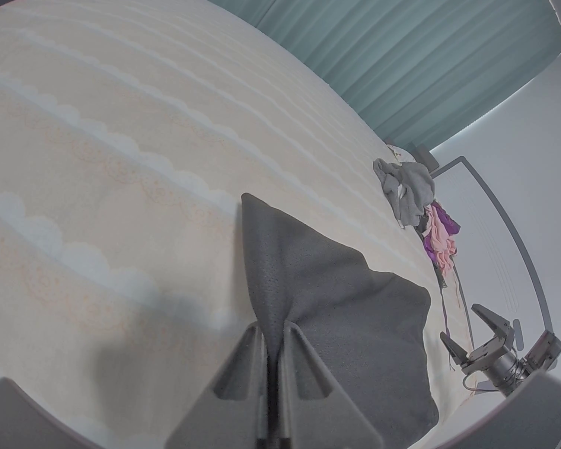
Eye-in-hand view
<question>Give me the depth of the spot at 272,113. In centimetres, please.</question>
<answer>25.8 centimetres</answer>
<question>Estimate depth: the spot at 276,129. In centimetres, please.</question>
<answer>24.0 centimetres</answer>
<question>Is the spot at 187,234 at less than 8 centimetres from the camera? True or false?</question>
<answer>false</answer>
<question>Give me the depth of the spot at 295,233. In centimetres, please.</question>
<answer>14.0 centimetres</answer>
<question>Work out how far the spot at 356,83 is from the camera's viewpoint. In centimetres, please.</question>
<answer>118.0 centimetres</answer>
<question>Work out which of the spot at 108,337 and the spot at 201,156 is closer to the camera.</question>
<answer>the spot at 108,337</answer>
